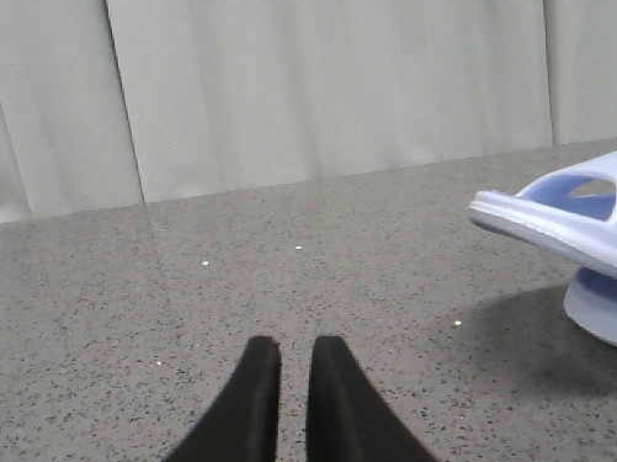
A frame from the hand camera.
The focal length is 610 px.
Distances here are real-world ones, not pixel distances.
The spot at (211, 446) from the spot at (387, 6), distance?
Answer: They're about 22.7 inches apart.
Using depth, how far is the spot at (563, 336) from the spot at (477, 281)?
Answer: Around 2.9 inches, point to point.
The spot at (240, 254) to the spot at (232, 117), how far?
Answer: Straight line: 7.9 inches.
What's the depth of the spot at (240, 254) in this frame?
Answer: Close to 18.6 inches.
